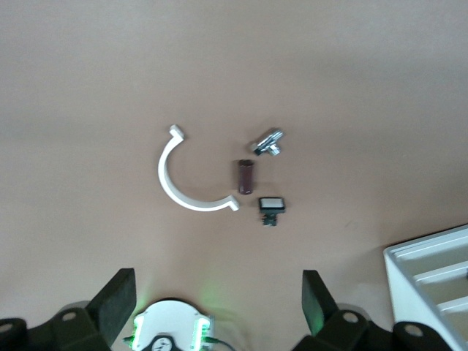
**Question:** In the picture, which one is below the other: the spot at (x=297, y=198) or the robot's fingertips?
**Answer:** the robot's fingertips

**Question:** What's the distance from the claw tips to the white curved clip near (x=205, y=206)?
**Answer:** 16.0in

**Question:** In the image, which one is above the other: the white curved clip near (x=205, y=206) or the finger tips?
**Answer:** the white curved clip near (x=205, y=206)

